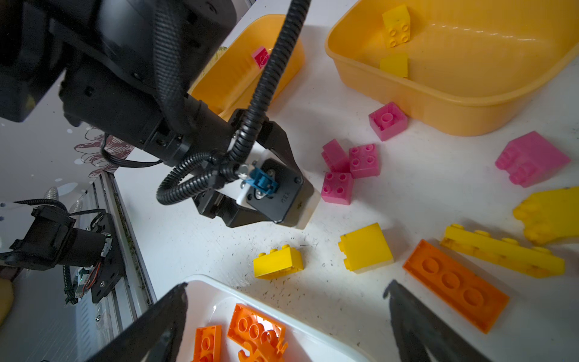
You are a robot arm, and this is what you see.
Q: If the photo were flipped upside down, which of the yellow block at (x=501, y=255) or the small pink studded plastic cube at (x=338, y=182) would end up nearer the bottom edge?
A: the small pink studded plastic cube
Q: Suppose the picture is drawn on a screen starting at its top row. Which shows up first, the yellow block at (x=501, y=255) or the small pink studded plastic cube at (x=338, y=182)?
A: the small pink studded plastic cube
Q: If this picture were projected onto a translucent screen, which side would the yellow-orange plastic tub at (x=485, y=50) be on for someone watching from behind it: left or right?
A: left
Q: If arms enter from the left and right edges of the photo and the nearer arm always does the grasp, should the left arm take the yellow block at (x=501, y=255)?
A: no
Q: Is the gripper's left side, from the camera's view, the side facing the small pink studded plastic cube at (x=338, y=182)?
A: no
Q: Which side of the yellow block at (x=501, y=255) do I nudge, left or right, so it ends up closer to the middle of the image?
A: right
